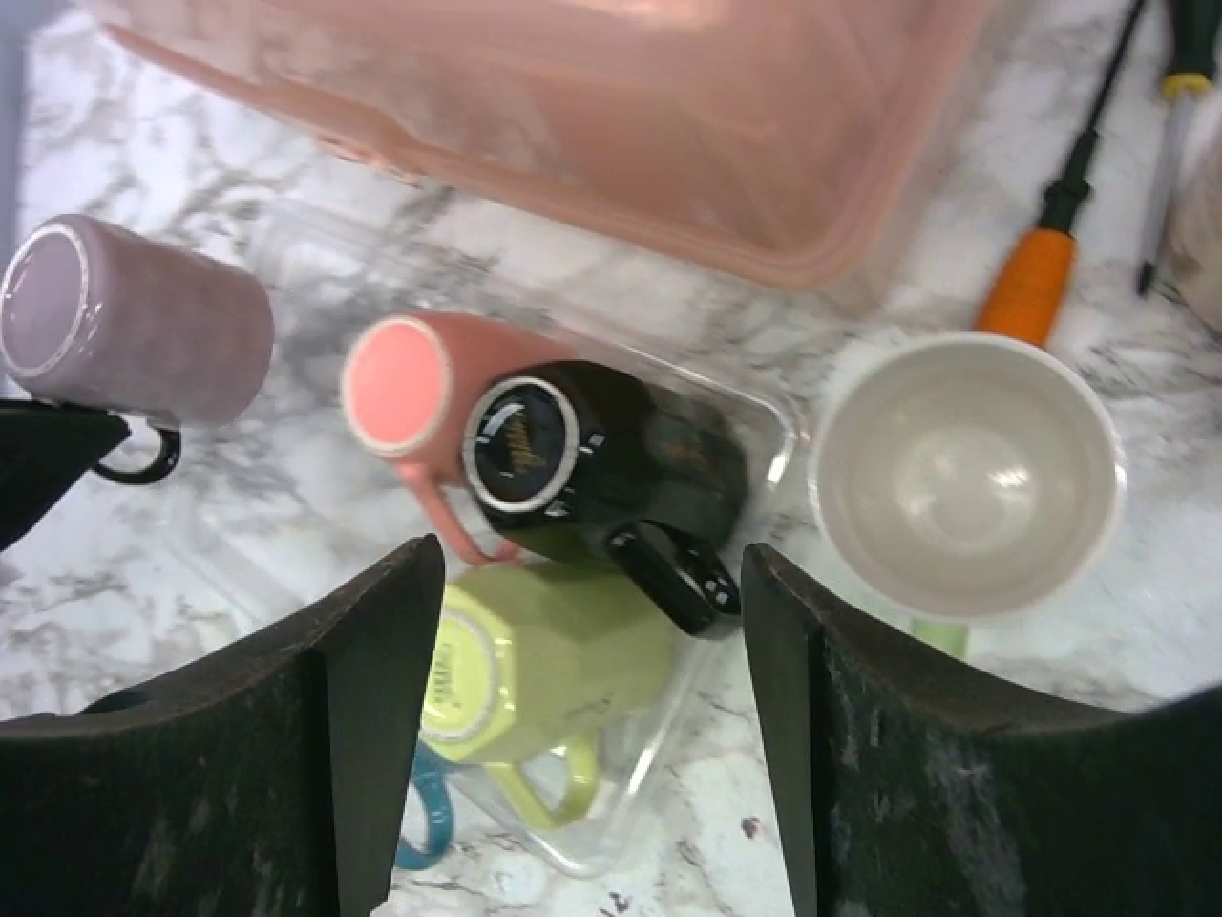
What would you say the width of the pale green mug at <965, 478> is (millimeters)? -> It's about 79 mm across.
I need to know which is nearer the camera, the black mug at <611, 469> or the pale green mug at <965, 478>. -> The black mug is closest.
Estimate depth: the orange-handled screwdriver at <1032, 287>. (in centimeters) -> It's roughly 27 cm from the lens.
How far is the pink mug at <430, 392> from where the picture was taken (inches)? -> Depth: 11 in.
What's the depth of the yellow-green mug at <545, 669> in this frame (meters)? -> Approximately 0.27 m.
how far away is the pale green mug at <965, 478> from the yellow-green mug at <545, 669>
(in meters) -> Close to 0.18 m.
